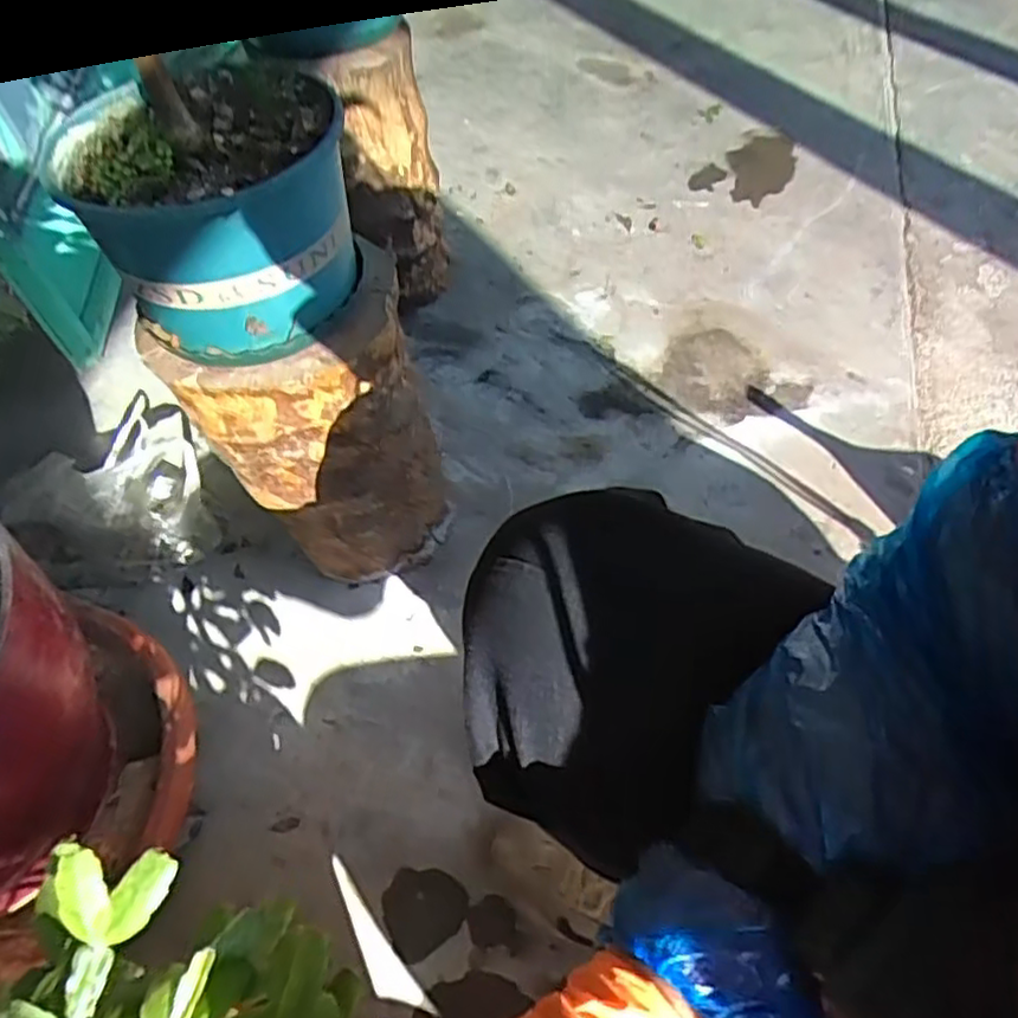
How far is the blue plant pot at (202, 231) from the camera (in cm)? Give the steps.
Edges: (43, 185), (345, 185)
True size ≈ 22.6 cm
Size in the image = 345 − 43 = 302 px
Focal length ≈ 770 px
Distance from the camera = focal length × true size ÷ size in the image = 770 × 22.6 ÷ 302 = 57.6 cm
